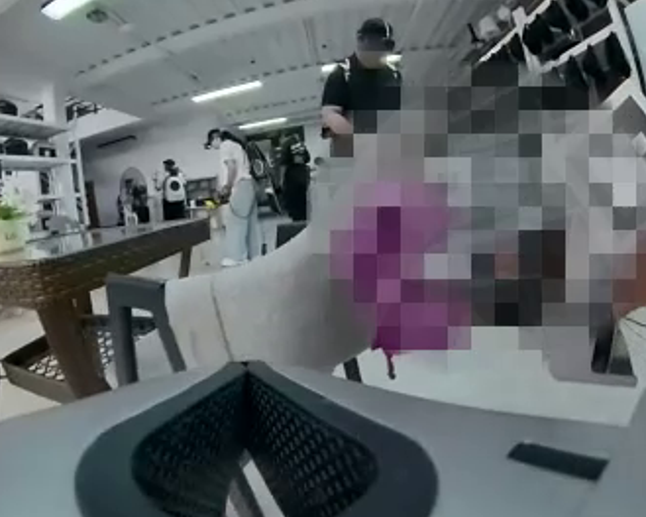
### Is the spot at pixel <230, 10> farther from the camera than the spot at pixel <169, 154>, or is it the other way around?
The spot at pixel <169, 154>, I'd say.

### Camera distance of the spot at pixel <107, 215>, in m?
It's 4.58 m away.

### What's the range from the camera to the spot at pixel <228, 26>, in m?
2.74 m.

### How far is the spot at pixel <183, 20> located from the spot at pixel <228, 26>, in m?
0.55 m or so.

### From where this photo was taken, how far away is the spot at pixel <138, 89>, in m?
It's roughly 3.81 m from the lens.

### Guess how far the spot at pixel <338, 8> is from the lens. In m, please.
Somewhere near 2.75 m.

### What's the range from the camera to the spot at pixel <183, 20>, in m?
Its depth is about 2.48 m.

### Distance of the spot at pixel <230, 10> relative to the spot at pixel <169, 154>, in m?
My estimate is 2.94 m.

